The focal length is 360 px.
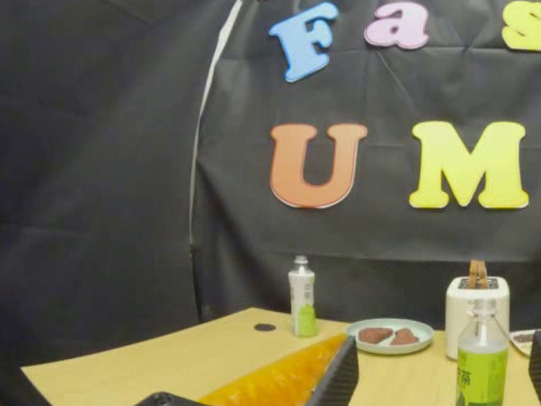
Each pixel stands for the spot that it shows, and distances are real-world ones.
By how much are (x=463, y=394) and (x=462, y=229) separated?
0.637m

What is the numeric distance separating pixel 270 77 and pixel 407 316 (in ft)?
3.207

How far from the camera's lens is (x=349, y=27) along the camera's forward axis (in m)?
1.090

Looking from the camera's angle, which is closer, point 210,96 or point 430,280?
point 430,280

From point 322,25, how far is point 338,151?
0.547 metres

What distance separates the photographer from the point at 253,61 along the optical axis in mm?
1233

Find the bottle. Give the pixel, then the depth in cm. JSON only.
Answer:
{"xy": [482, 373], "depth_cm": 30.9}

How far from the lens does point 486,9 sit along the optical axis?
0.854 meters

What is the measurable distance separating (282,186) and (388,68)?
0.529 m

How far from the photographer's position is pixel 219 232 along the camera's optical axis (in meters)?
1.163

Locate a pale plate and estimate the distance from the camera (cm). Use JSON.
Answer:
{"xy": [392, 336], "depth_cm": 75.1}

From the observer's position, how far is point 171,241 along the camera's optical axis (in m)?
1.097

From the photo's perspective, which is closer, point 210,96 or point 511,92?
point 511,92

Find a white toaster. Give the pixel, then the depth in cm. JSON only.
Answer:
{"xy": [460, 308], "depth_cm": 55.7}

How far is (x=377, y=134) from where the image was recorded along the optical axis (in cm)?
100.0

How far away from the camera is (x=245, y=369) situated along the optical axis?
60.6 cm

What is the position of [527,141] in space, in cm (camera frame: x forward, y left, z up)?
(78.9, -68.9, 20.5)

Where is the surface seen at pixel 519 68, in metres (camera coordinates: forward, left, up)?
(0.798, -0.684, 0.474)

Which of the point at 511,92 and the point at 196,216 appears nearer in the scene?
the point at 511,92

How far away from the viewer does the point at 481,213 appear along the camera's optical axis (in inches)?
32.79
